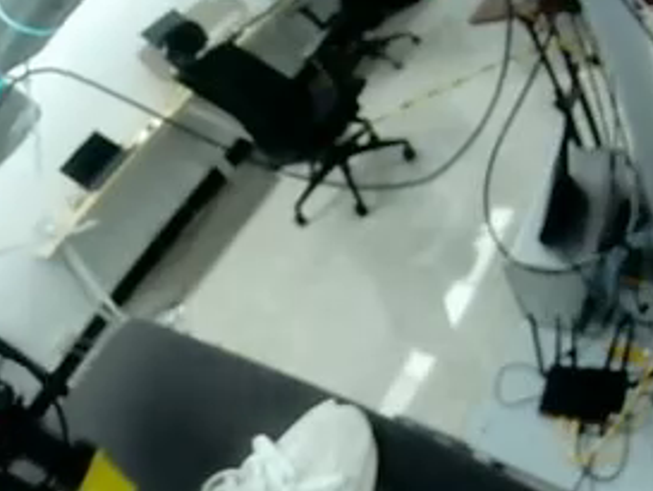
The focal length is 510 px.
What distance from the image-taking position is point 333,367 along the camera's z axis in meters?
1.713

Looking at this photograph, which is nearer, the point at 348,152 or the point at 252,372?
the point at 252,372

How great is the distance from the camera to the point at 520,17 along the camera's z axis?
3.320 feet

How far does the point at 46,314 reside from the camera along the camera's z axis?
283.0 cm

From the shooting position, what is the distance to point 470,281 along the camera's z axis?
1.627 metres

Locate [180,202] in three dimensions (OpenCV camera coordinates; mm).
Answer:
(-1012, -326, 3496)

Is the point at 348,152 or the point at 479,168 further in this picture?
the point at 348,152

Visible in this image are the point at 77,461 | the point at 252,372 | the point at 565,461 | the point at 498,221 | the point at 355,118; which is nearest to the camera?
the point at 77,461

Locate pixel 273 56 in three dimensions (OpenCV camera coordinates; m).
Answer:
(-0.320, -1.457, 3.684)

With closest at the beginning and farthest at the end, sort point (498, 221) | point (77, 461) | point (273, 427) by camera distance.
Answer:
point (77, 461) < point (273, 427) < point (498, 221)

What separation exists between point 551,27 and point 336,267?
1311mm

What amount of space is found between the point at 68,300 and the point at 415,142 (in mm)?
2286

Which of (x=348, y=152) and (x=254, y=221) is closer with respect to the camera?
(x=348, y=152)

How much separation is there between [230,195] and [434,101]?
152.2 centimetres

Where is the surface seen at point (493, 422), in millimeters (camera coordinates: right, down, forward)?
(409, 382, 1095)

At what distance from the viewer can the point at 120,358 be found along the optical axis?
892 mm

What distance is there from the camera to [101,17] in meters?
3.036

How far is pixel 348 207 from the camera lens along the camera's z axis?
2.390 m

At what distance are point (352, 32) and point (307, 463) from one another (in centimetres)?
366.9

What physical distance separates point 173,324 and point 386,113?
1696 millimetres

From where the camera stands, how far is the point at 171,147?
3.446m

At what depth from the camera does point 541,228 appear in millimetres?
1050

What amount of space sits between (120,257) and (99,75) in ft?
4.205
